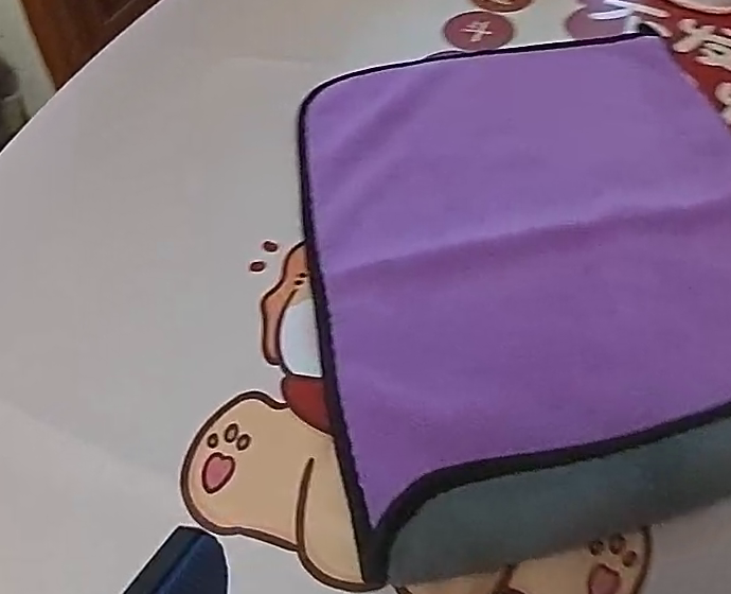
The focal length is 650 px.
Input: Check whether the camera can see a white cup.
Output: no
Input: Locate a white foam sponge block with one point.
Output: no white foam sponge block in this image
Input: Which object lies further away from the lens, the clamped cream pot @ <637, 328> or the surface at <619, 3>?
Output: not in the image
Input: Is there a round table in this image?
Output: yes
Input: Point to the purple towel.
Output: <550, 258>
